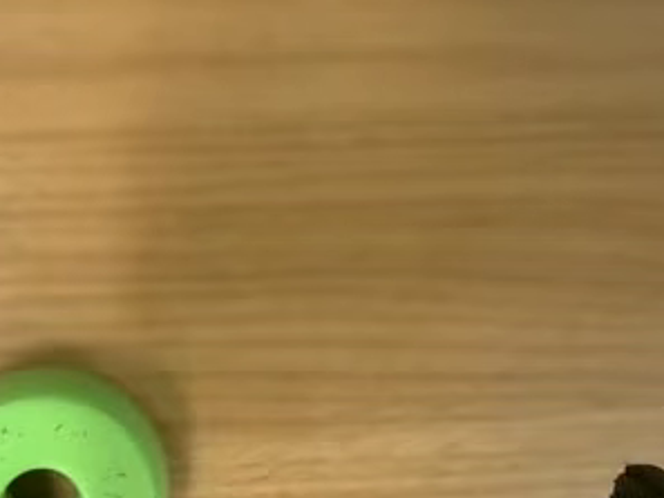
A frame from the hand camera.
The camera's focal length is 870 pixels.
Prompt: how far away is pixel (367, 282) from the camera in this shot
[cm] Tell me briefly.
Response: The camera is separated from pixel (367, 282) by 21.1 centimetres.

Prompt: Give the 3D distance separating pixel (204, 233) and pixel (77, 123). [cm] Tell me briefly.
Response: In the real scene, pixel (204, 233) and pixel (77, 123) are separated by 3.8 centimetres, point to point.

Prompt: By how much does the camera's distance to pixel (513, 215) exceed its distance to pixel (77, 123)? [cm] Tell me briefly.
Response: Relative to the camera, pixel (513, 215) is deeper than pixel (77, 123) by 3.4 centimetres.

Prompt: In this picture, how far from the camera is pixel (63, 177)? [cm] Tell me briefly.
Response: Relative to the camera, pixel (63, 177) sits at a depth of 18.7 centimetres.

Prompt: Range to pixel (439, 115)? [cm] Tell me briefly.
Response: The distance between the lens and pixel (439, 115) is 21.2 centimetres.

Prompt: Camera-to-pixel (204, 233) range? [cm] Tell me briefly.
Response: The distance from the camera to pixel (204, 233) is 19.8 centimetres.

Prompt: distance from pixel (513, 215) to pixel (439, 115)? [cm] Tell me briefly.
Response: The real-world distance between pixel (513, 215) and pixel (439, 115) is approximately 3.1 centimetres.

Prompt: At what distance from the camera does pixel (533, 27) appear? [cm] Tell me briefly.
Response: From the viewpoint of this photo, pixel (533, 27) is 21.6 centimetres away.

